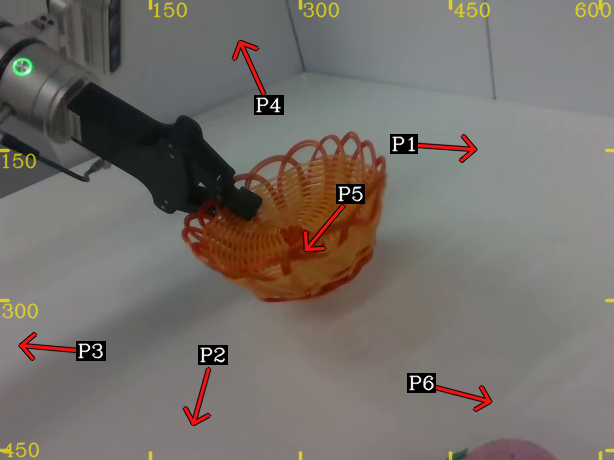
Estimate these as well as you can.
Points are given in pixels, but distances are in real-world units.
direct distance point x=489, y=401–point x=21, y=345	338 mm
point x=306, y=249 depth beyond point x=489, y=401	46 mm
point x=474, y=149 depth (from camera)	524 mm
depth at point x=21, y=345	435 mm
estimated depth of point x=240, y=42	869 mm
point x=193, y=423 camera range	318 mm
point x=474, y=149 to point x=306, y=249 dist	263 mm
